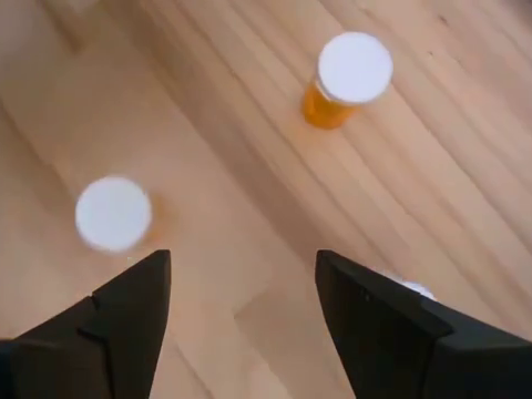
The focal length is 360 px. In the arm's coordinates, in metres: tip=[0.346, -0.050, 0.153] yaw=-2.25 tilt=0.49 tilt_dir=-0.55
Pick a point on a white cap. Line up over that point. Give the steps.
White cap: pixel (355, 67)
Spot straight below the gripper: (241, 254)
Gap right in the picture ≈ 0.068 m
Gap up in the picture ≈ 0.114 m
Picture right, in the arm's axes = (cos(yaw), sin(yaw)) = (cos(-2.25), sin(-2.25)) = (-0.628, -0.778)
Picture up, in the arm's axes = (-sin(yaw), cos(yaw)) = (0.778, -0.628)
Move = gap right · picture right + gap up · picture up = 0.068 · (-0.628, -0.778) + 0.114 · (0.778, -0.628) = (0.046, -0.124) m
New position = tip + move = (0.346, -0.050) + (0.046, -0.124) = (0.392, -0.174) m
Length of the move = √(0.046² + (-0.124)²) = 0.132 m
Lined up already (within 0.02 m)? 0.132 ≥ 0.02, so no
